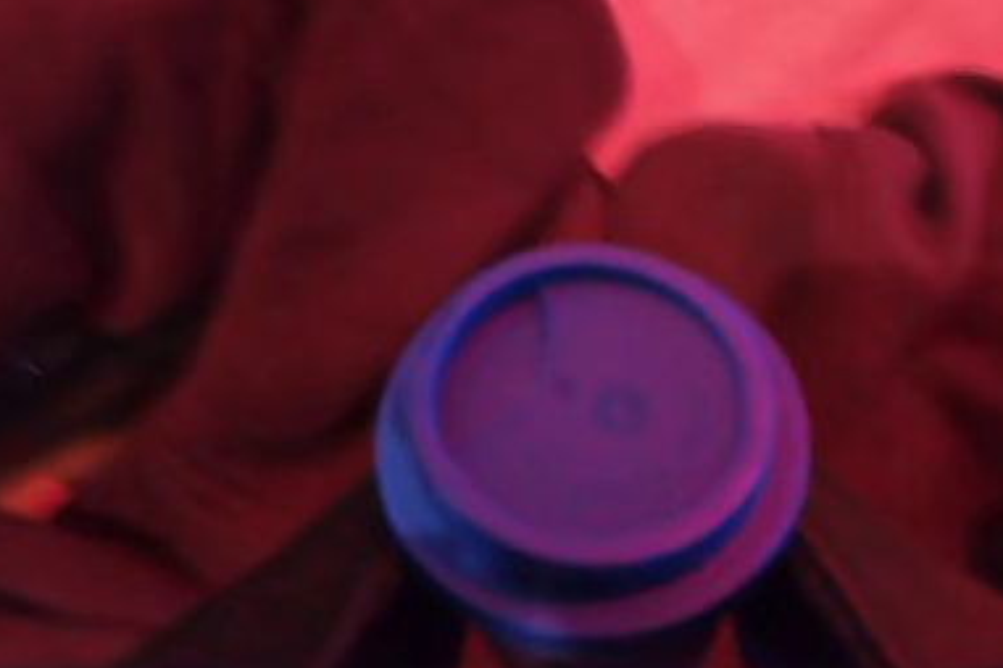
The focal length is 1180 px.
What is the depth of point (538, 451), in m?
0.090
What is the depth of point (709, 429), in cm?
9.1
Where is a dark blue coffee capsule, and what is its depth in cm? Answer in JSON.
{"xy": [593, 437], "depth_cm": 9.0}
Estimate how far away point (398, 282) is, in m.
0.289
